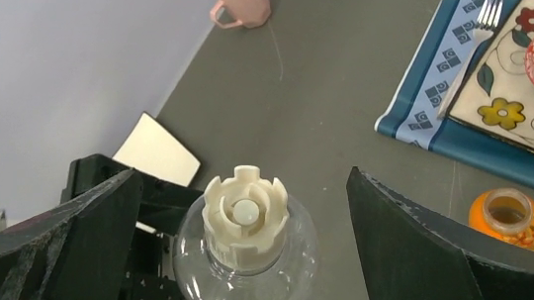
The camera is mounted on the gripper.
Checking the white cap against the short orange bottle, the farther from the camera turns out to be the short orange bottle.
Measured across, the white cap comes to 3.2 cm.
